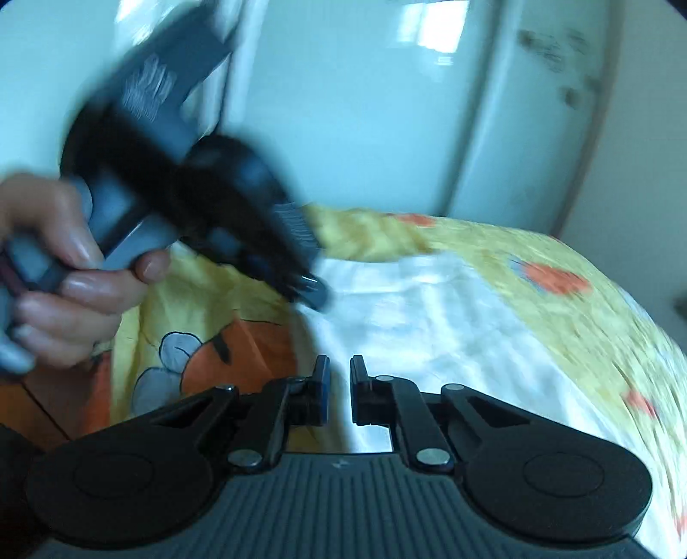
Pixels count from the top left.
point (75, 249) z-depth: 9.1 cm.
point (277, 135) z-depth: 71.0 cm.
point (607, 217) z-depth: 107.9 cm.
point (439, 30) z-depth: 65.2 cm.
